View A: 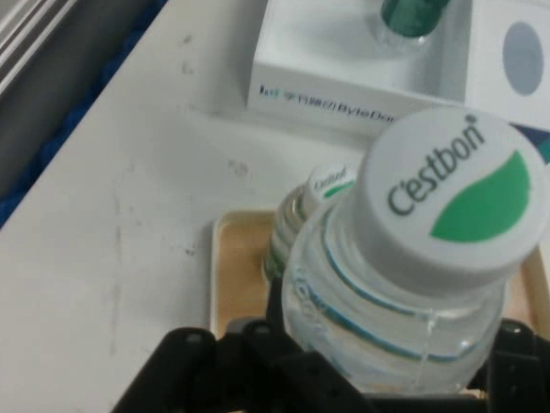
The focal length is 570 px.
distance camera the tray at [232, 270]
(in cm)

50.4 cm

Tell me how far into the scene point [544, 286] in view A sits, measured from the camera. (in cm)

52.7 cm

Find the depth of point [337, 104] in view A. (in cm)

53.7 cm

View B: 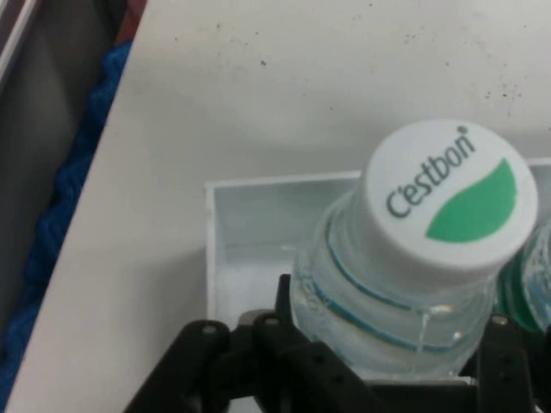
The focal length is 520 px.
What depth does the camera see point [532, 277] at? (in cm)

18.7 cm

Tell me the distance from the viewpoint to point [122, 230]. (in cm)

30.6 cm

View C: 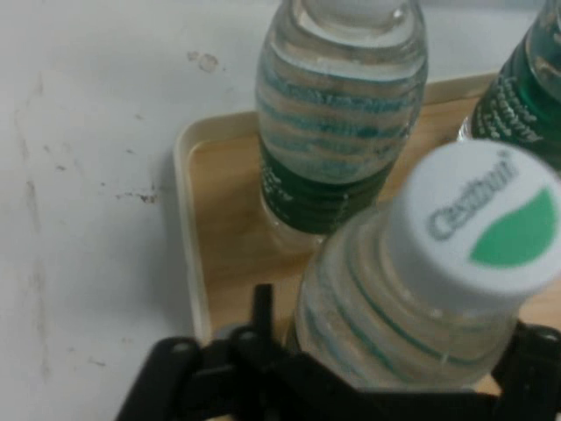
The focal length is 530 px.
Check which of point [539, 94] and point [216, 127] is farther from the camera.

Point [216, 127]

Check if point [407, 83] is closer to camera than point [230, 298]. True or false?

True

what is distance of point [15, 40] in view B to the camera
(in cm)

45.2 cm

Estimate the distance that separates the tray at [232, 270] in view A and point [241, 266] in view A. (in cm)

0.9 cm

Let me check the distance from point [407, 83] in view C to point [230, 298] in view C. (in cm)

15.8 cm

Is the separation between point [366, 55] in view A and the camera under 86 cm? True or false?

True

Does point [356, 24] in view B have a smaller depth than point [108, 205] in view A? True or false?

True

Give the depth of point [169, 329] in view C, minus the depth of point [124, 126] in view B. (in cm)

-5.7 cm

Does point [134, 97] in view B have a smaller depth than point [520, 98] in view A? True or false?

True

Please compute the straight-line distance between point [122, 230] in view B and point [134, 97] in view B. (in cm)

9.4 cm

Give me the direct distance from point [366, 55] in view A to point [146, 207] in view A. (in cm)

28.8 cm

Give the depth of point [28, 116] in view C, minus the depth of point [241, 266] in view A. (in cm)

-18.8 cm

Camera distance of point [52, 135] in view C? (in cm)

31.4 cm

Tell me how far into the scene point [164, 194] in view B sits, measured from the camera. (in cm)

31.6 cm

